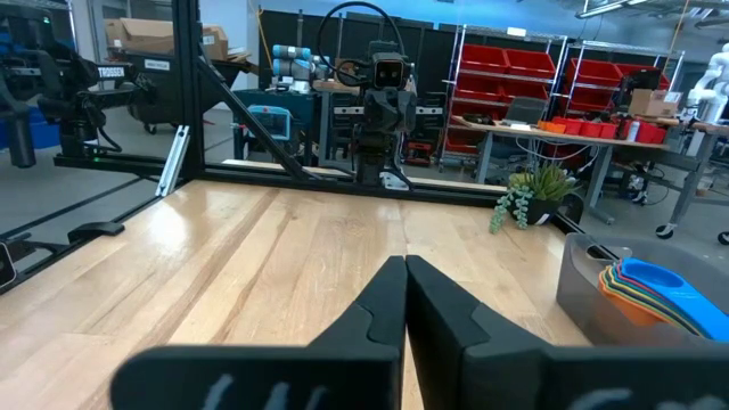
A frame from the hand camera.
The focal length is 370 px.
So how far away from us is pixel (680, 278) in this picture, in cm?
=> 34.7 cm
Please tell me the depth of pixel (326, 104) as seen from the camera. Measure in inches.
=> 102.7 in
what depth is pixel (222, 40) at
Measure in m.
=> 4.588 m
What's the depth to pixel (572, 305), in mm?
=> 411 mm
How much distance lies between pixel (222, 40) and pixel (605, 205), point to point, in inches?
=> 186.5 in
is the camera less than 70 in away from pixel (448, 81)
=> No
